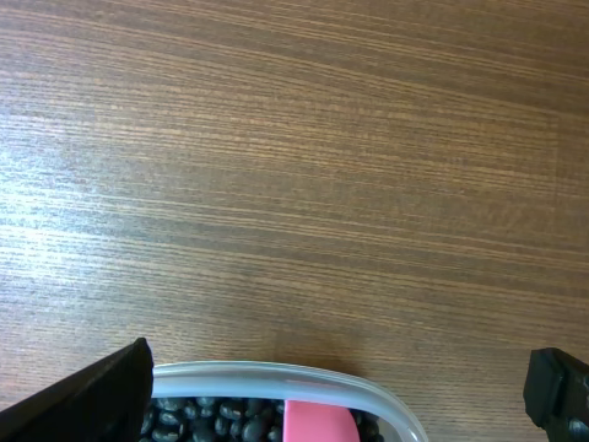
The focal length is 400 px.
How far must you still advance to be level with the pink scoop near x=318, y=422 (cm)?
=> About 4.8 cm
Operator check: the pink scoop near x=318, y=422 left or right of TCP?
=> Left
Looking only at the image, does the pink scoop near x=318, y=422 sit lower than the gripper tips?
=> Yes
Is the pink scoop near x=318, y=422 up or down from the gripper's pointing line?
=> Down
